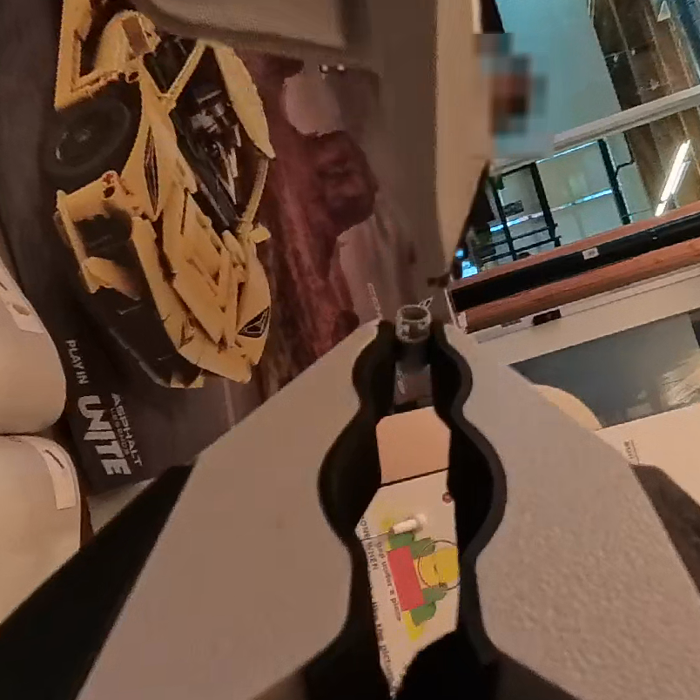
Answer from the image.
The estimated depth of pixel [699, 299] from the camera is 3.525 m.
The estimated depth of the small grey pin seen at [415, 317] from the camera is 0.143 m.
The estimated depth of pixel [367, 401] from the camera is 0.109 m.
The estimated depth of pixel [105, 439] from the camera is 0.471 m.
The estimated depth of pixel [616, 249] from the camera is 1.471 m.
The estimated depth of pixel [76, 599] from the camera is 0.078 m.
